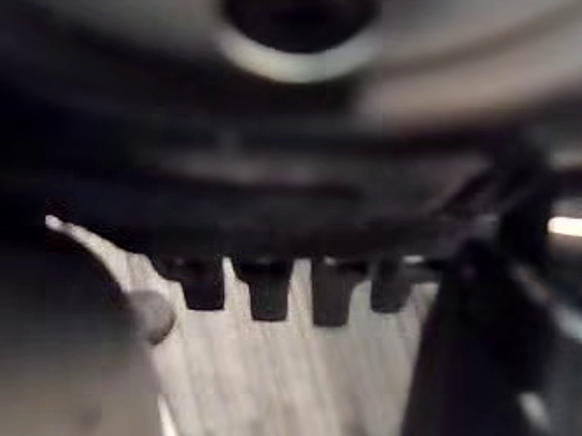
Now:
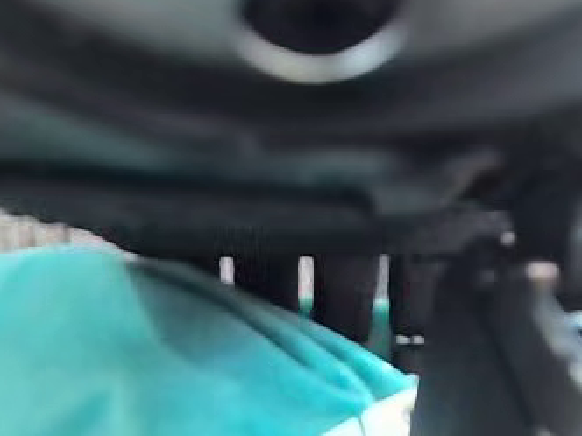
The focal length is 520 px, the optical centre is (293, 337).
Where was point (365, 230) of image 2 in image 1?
on the gripper
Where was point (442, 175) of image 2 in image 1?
moved
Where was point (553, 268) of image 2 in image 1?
moved
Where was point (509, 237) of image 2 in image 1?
on the gripper
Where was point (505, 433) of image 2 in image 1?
on the gripper
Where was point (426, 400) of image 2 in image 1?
on the gripper
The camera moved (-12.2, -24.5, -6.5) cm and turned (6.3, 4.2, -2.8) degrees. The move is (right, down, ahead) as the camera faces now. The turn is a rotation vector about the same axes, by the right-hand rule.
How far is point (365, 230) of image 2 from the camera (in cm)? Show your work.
In image 1: it moves with the camera, so can't triangulate
Depth by eye ~ 6.1 cm
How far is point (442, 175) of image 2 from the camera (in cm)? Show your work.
In image 1: it moved, so can't triangulate
Depth by eye ~ 5.2 cm
